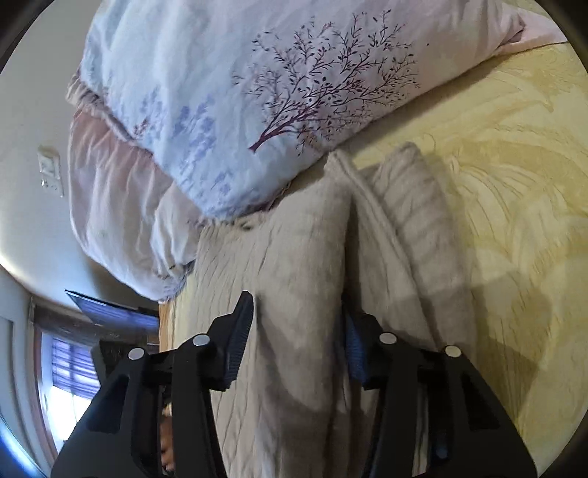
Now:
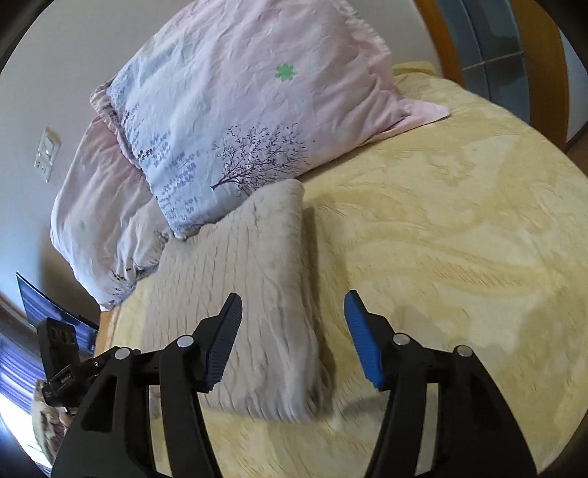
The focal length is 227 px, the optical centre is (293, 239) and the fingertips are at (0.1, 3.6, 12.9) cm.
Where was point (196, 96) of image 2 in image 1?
[179, 13]
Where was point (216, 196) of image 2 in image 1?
[262, 161]
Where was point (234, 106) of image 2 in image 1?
[253, 2]
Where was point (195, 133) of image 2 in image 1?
[196, 69]
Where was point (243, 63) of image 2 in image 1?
out of view
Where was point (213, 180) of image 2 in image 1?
[250, 137]
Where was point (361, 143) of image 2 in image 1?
[489, 54]
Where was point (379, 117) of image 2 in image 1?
[501, 20]
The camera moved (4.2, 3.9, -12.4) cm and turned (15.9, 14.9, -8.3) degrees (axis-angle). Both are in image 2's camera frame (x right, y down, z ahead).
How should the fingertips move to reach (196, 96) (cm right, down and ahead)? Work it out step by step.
Same point in image 1: (179, 13)
Lens distortion: too large to triangulate
Depth by eye ~ 22.6 cm
Right of the camera ~ -12.3 cm
Down from the camera ~ -18.2 cm
Offset = (right, down, depth) - fingertips = (-12.3, -18.2, 22.6) - (0.1, 3.6, 12.9) = (-12.4, -21.8, 9.7) cm
Between the fingers? no
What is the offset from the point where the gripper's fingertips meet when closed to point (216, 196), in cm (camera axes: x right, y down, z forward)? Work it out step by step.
Same point in image 1: (262, 161)
Lens distortion: small
Corrected for the turn = (262, 161) rotated by (-15.9, -14.9, 8.3) degrees = (209, 216)
Disparity in y = 216 - 196 = 20 px
Pixels from centre = 216 - 239 = -23 px
Depth = (focal length * move down - pixels from centre * move ahead) / disparity = (227 * 3.9 - (-23) * (-12.4)) / 20 = (885.3 - 285.2) / 20 = 600.1 / 20 = 30.0 cm
Right of the camera ~ -10.8 cm
Down from the camera ~ -6.1 cm
Offset = (right, down, depth) - fingertips = (-10.8, -6.1, 30.0) - (0.1, 3.6, 12.9) = (-10.9, -9.7, 17.1) cm
Between the fingers? no
